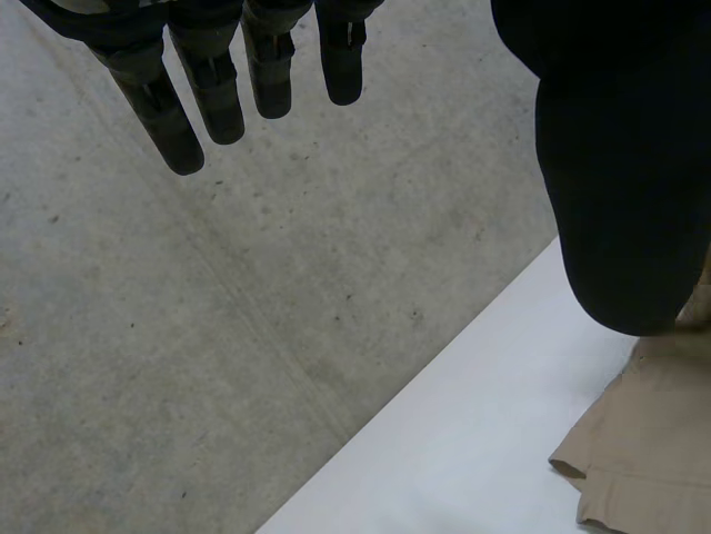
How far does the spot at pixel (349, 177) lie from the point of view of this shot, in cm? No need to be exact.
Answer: 74 cm.
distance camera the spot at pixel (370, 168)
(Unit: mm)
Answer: 756 mm.
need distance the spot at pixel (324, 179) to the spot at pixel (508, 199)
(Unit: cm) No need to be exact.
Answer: 37 cm.
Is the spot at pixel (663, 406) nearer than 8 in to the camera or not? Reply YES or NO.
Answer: NO.
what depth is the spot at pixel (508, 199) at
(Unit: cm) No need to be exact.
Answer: 85 cm.
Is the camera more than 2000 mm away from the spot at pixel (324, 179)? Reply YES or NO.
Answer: NO.
